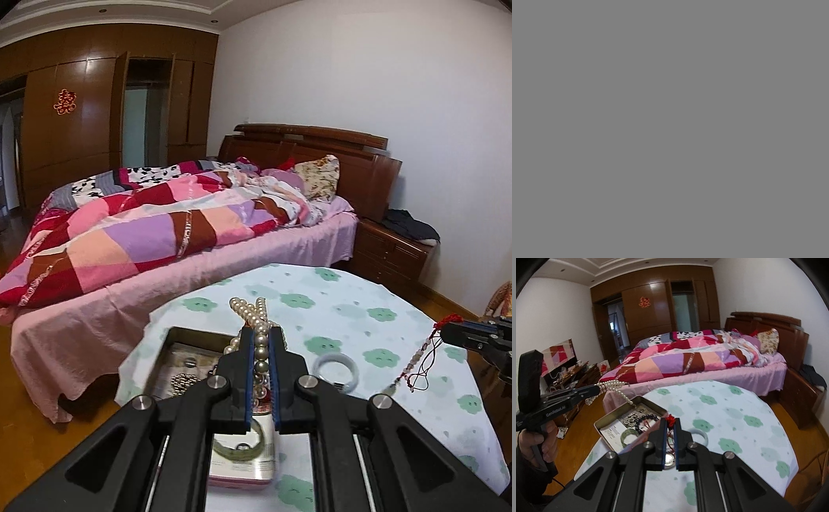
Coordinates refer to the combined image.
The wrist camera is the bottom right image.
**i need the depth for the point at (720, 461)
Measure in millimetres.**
Approx. 63 millimetres

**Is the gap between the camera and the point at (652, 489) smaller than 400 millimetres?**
Yes

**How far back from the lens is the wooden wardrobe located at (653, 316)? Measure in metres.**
Approx. 2.750 metres

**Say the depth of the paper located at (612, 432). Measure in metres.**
Approx. 0.341 metres

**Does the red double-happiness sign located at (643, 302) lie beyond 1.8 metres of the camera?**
Yes

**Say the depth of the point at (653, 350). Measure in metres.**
Approx. 1.151 metres

